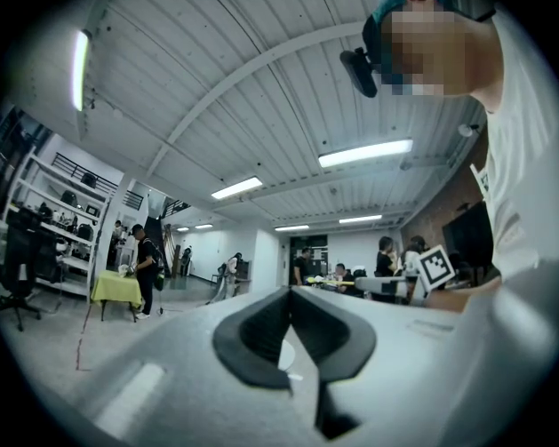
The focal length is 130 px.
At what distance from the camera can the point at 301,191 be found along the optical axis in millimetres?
3155

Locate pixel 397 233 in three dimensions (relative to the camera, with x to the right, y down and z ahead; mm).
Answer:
(4701, 406, 4283)

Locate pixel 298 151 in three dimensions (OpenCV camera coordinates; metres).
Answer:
(0.300, -1.171, 2.003)

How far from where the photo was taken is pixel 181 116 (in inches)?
51.03

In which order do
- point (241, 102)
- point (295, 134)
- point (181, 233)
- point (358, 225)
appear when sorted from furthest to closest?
point (181, 233) > point (358, 225) > point (295, 134) > point (241, 102)

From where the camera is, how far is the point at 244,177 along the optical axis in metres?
2.685

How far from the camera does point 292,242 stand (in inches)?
221.45

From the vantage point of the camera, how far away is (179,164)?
2.229 m

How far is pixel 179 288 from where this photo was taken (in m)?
2.921

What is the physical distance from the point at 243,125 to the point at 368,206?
153.55 inches

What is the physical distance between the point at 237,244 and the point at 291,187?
2.946m

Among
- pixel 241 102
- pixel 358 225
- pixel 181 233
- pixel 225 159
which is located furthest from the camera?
pixel 181 233

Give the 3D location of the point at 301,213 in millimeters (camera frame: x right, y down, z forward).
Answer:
(741, -327, 4409)

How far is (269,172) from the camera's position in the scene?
254.0cm

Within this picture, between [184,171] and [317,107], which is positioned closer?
[317,107]

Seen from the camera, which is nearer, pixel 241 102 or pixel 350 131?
pixel 241 102

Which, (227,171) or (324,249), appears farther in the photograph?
(324,249)

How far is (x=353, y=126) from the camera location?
1.451 m

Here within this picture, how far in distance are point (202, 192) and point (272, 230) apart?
282.4 centimetres

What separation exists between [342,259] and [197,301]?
5085 millimetres

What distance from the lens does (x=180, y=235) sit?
6.063 meters

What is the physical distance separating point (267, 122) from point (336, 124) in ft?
3.072

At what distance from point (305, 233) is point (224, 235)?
3195 millimetres
